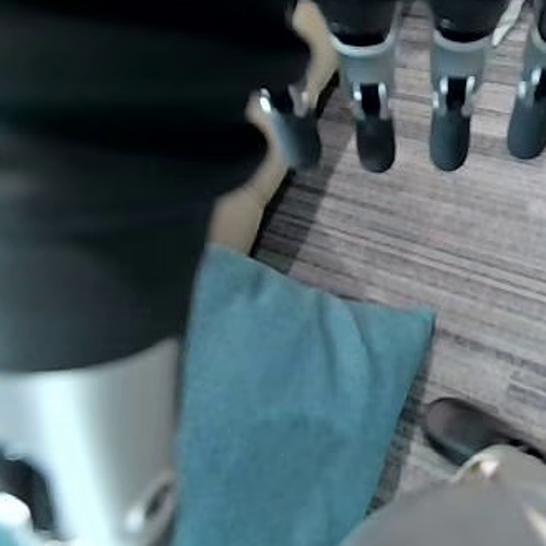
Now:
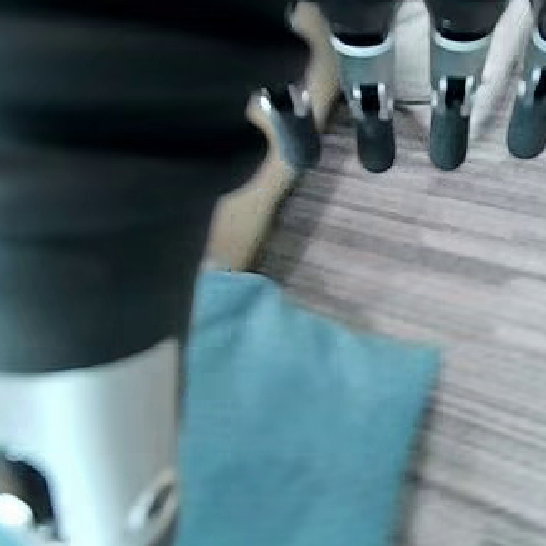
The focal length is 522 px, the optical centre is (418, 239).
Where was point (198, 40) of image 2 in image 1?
on the gripper
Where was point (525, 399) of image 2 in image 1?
out of view
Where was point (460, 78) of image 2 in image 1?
on the gripper
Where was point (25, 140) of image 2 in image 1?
on the gripper
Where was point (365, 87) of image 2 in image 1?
on the gripper
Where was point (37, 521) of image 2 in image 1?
on the gripper
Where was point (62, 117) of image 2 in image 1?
on the gripper
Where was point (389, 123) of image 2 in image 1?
on the gripper
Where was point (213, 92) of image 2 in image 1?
on the gripper
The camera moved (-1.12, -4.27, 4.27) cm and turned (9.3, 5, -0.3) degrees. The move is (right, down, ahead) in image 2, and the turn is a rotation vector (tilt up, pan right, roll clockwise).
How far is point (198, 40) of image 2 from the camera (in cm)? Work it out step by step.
Same point in image 1: it moves with the camera, so can't triangulate
Estimated depth ≈ 5.3 cm
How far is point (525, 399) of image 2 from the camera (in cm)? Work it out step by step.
Same point in image 1: out of view, so can't triangulate
Estimated depth ≈ 59.6 cm
